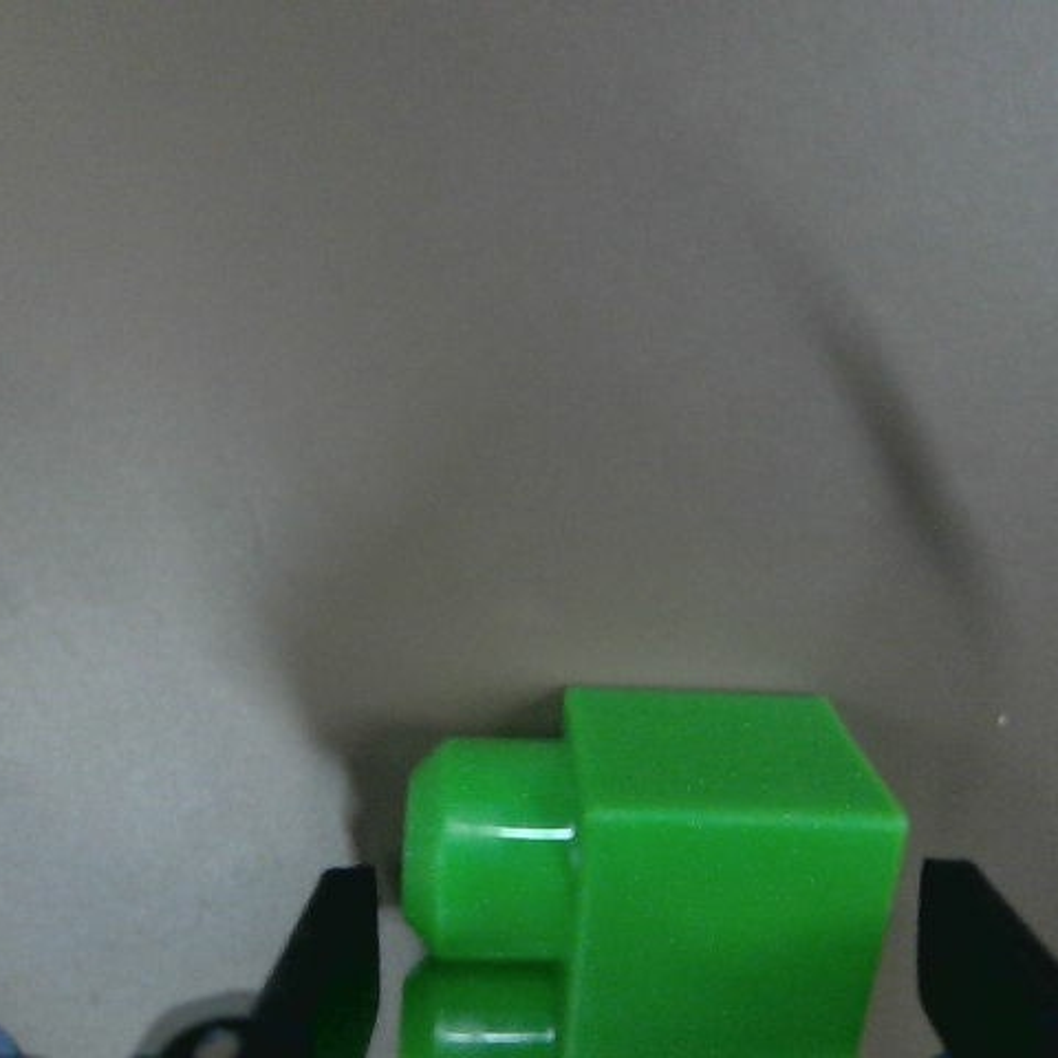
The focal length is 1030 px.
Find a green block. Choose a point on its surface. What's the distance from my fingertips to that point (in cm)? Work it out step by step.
Where the fingertips would meet: at (644, 898), depth ≈ 16.0 cm
Green block: at (688, 858), depth ≈ 11.4 cm
Forward = object depth − fingertip depth = 11.4 − 16.0 = -4.6 cm
Right of the fingertips ≈ 0.2 cm
Down from the fingertips ≈ -2.1 cm
Distance = √(forward² + right² + down²) = √((-4.6)² + 0.2² + (-2.1)²) = 5.1 cm
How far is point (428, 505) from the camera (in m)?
0.132
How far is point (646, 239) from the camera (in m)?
0.124
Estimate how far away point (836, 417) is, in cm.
13.4
